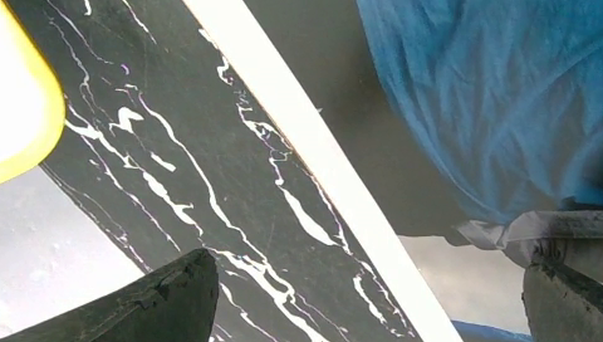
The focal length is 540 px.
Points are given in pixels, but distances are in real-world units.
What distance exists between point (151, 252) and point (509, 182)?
0.665 feet

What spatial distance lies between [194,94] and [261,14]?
0.167 ft

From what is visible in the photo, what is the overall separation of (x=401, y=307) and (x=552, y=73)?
0.116 m

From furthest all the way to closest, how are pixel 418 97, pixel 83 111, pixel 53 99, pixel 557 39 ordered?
pixel 83 111 → pixel 53 99 → pixel 418 97 → pixel 557 39

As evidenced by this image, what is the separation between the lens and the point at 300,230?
19.9 cm

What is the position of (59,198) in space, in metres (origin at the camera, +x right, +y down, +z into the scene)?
(-0.129, 0.015, 0.314)

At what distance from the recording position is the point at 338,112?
0.478 ft

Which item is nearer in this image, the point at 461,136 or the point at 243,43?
the point at 461,136

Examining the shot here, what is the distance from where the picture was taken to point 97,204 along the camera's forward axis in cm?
27.8

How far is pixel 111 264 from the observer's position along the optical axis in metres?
0.322

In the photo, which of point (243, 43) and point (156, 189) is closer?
point (243, 43)

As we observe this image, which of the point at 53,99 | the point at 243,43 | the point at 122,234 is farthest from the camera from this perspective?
the point at 122,234

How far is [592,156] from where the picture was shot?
0.112 m

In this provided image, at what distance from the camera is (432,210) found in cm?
15.0

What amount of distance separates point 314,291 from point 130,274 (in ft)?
0.457

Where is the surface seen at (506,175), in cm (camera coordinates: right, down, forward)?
(5.0, 0.1, 12.8)

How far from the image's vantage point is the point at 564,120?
111mm

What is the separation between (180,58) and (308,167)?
0.167 feet

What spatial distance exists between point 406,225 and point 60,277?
0.225 metres

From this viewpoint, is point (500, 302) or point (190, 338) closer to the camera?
point (190, 338)

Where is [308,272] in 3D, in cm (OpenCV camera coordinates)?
(0.3, 4.0, 21.5)

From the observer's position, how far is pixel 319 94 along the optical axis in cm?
14.5

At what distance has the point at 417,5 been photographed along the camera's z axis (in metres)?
0.113
